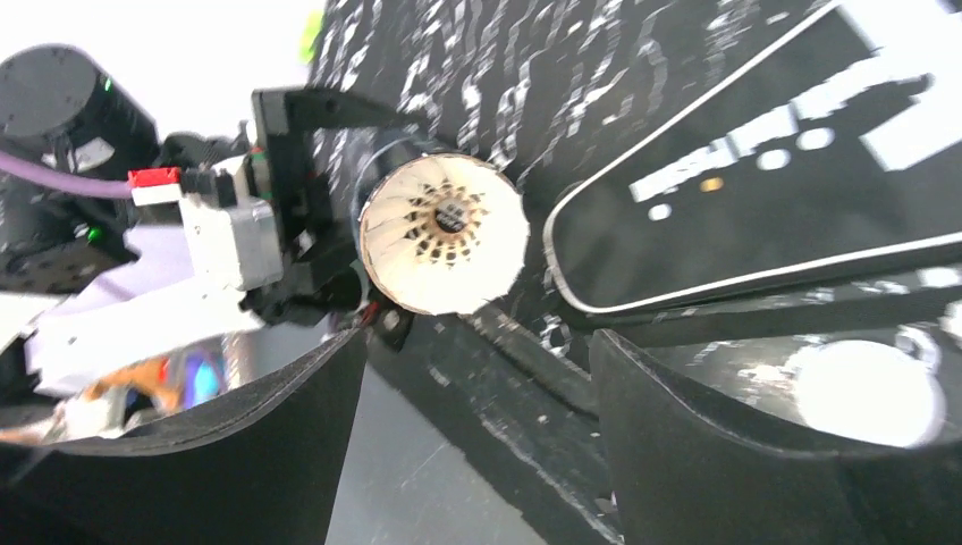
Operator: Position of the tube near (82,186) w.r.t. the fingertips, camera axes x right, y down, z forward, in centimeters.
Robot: [-20.4, -6.7, 10.0]
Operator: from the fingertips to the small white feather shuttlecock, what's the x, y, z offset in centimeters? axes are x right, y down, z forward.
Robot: [-1.4, -3.4, 4.5]
